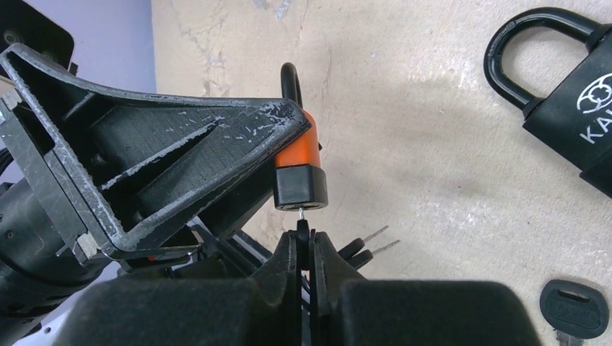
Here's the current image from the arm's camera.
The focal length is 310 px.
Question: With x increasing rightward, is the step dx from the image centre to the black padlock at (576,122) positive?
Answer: yes

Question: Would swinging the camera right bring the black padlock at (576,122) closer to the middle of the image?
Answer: yes

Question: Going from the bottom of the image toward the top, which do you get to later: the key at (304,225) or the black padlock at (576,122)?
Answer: the black padlock

